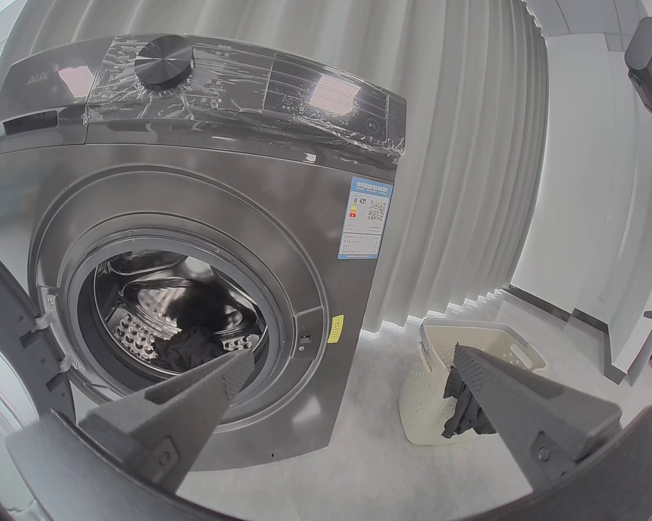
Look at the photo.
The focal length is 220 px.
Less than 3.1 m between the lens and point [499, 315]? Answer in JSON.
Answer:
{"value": true}
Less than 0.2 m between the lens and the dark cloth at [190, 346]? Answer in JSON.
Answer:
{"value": false}
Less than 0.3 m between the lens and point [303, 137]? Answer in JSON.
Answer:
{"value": true}
